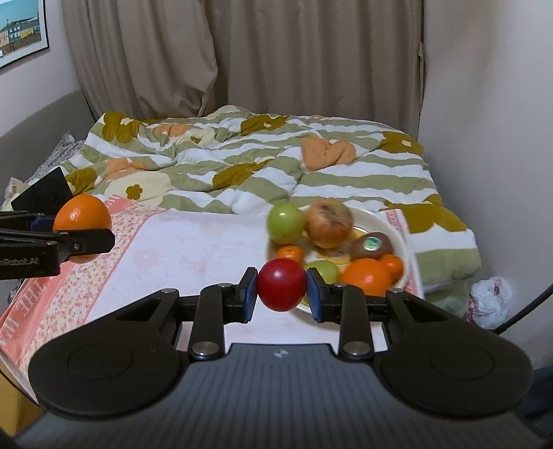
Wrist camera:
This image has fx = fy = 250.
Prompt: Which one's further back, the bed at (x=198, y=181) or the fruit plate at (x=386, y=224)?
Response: Looks like the bed.

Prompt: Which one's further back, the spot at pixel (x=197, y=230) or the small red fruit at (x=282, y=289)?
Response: Looks like the spot at pixel (x=197, y=230).

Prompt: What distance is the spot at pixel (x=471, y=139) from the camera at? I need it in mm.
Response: Depth: 725 millimeters.

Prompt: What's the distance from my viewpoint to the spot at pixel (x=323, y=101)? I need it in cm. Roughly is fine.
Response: It's about 135 centimeters away.

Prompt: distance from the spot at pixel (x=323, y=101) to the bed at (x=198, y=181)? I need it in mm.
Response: Best guess: 886 millimeters.

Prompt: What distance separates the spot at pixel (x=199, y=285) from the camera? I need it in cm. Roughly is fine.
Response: It's about 34 centimeters away.

